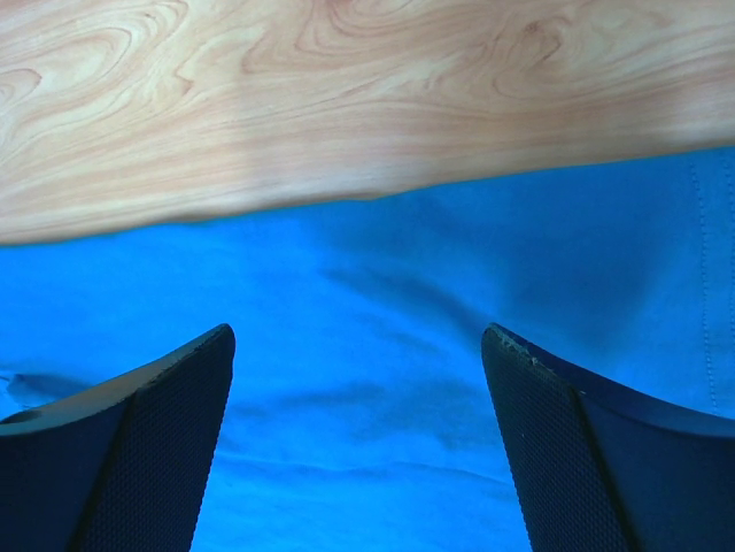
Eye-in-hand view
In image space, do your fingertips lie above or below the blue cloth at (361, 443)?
above

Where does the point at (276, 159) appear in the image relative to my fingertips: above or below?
above

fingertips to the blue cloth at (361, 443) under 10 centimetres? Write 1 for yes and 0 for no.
1

